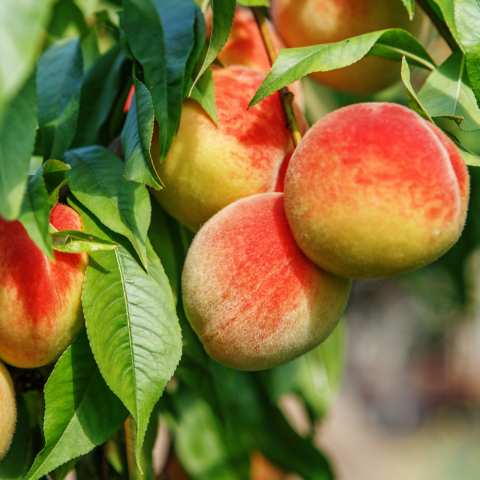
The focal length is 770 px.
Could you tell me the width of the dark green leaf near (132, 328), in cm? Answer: Around 3.4cm
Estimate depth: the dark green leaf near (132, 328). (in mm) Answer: Around 294mm
